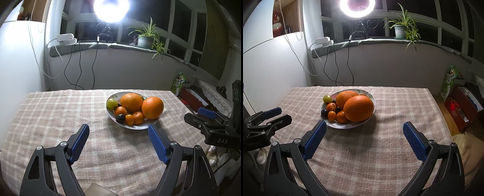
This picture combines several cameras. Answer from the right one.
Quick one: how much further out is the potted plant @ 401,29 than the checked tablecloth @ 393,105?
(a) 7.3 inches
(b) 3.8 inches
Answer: a
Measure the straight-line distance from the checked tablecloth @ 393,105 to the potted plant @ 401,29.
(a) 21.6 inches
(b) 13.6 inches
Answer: a
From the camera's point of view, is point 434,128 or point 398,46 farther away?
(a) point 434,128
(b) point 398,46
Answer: b
